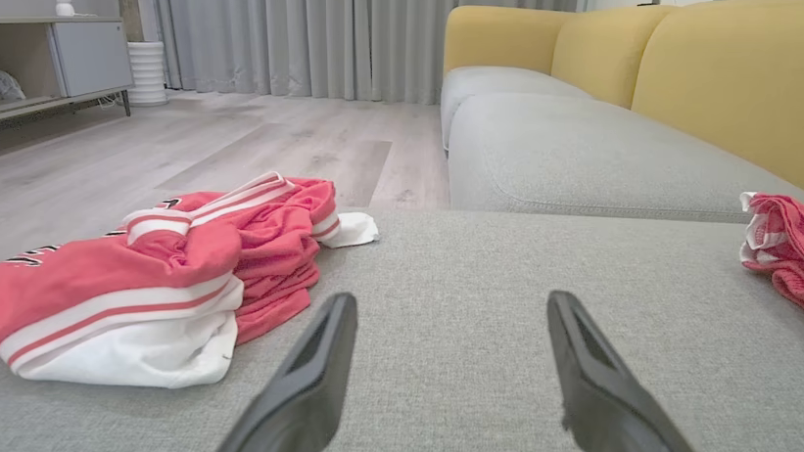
Question: How much length does the crumpled garment at (158, 292) have, in cm? Just the number.
Answer: 25.2

